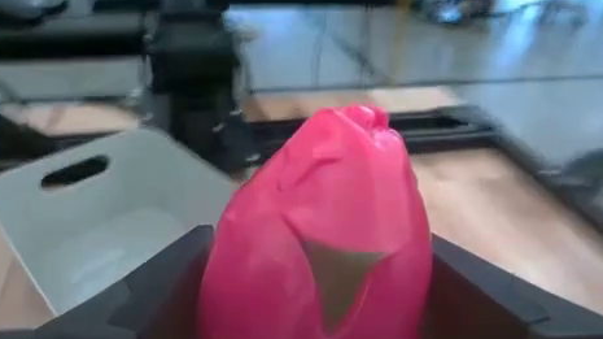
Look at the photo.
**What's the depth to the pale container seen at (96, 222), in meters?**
Approximately 0.351 meters.

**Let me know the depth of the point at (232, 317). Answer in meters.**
The point at (232, 317) sits about 0.077 meters away.

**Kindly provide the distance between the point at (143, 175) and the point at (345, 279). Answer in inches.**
Roughly 12.7 inches.

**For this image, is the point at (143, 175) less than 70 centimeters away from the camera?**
yes

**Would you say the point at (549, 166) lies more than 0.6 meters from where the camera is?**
no

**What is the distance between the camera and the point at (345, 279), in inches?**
2.9 inches.

